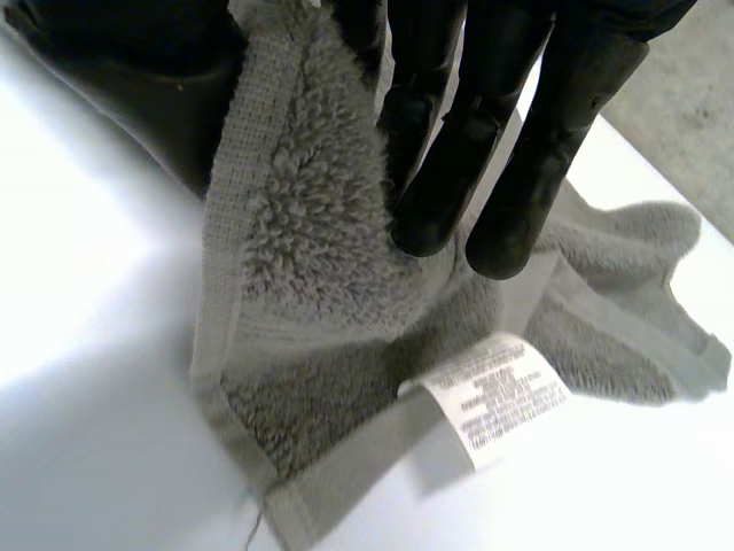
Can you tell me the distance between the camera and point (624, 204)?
44.3cm

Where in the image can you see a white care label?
(494, 395)

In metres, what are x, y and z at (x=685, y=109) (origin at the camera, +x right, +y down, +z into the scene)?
(0.398, -0.200, 0.553)

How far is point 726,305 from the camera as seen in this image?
1.379 feet

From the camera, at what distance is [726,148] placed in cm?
53.6

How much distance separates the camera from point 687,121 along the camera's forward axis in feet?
1.82

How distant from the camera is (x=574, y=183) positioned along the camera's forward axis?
1.348ft

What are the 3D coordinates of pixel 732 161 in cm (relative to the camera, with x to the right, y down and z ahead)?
(44.2, -13.2, 53.6)

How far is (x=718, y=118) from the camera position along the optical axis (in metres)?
0.53

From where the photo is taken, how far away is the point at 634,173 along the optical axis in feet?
1.72

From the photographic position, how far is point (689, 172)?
0.57 meters
